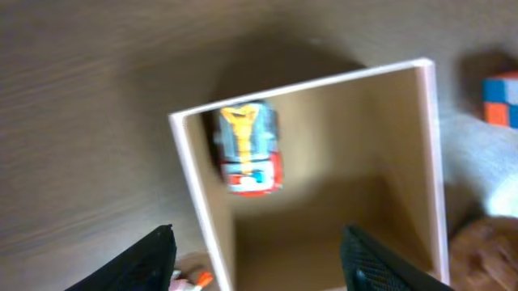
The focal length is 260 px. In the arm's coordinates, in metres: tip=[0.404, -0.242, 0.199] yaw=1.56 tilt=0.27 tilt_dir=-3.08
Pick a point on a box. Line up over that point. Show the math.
Box: pixel (358, 128)
Where the gripper would land: (261, 155)
Error right in the image ≈ 0.107 m
Error up in the image ≈ 0.015 m
Image right, in the arm's axes = (cos(yaw), sin(yaw)) = (cos(1.56), sin(1.56)) = (0.011, 1.000)
Image up, in the arm's axes = (-sin(yaw), cos(yaw)) = (-1.000, 0.011)
Move = error right × image right + error up × image up = 0.107 × (0.011, 1.000) + 0.015 × (-1.000, 0.011) = (-0.014, 0.107) m
Target = tip + move = (0.404, -0.242) + (-0.014, 0.107) = (0.390, -0.135) m
Length of the move = √((-0.014)² + 0.107²) = 0.108 m
Lined up already (within 0.02 m)? 0.108 ≥ 0.02, so no
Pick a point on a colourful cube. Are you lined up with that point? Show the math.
Colourful cube: pixel (500, 85)
Where the gripper would land: (261, 155)
Error right in the image ≈ 0.239 m
Error up in the image ≈ 0.064 m
Image right, in the arm's axes = (cos(yaw), sin(yaw)) = (cos(1.56), sin(1.56)) = (0.011, 1.000)
Image up, in the arm's axes = (-sin(yaw), cos(yaw)) = (-1.000, 0.011)
Move = error right × image right + error up × image up = 0.239 × (0.011, 1.000) + 0.064 × (-1.000, 0.011) = (-0.061, 0.240) m
Target = tip + move = (0.404, -0.242) + (-0.061, 0.240) = (0.343, -0.002) m
Length of the move = √((-0.061)² + 0.240²) = 0.248 m
Lined up (within 0.02 m)? 0.248 ≥ 0.02, so no
